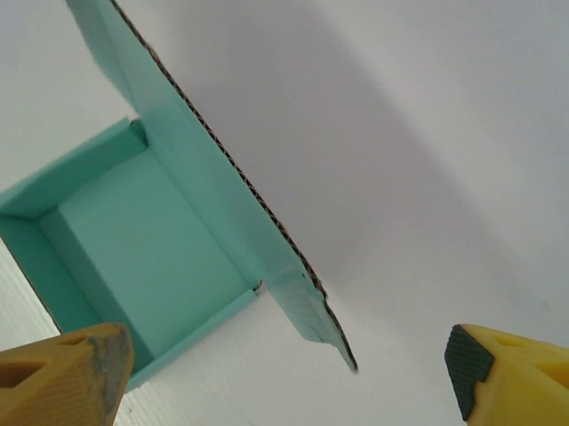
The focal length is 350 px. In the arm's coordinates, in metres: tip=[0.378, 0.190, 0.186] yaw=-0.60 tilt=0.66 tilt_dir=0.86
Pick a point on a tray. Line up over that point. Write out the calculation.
Tray: pixel (133, 240)
Spot straight below the gripper: (270, 304)
Offset right in the picture: about -0.103 m
Offset up in the picture: about 0.047 m
Picture right, in the arm's axes = (cos(yaw), sin(yaw)) = (cos(-0.60), sin(-0.60)) = (0.825, -0.565)
Picture up, in the arm's axes = (-sin(yaw), cos(yaw)) = (0.565, 0.825)
Move = offset right * picture right + offset up * picture up = -0.103 * (0.825, -0.565) + 0.047 * (0.565, 0.825) = (-0.058, 0.097) m
Target = tip + move = (0.378, 0.190) + (-0.058, 0.097) = (0.320, 0.287) m
Length of the move = sqrt((-0.058)^2 + 0.097^2) = 0.113 m
Lined up already (within 0.02 m)? 0.113 >= 0.02, so no
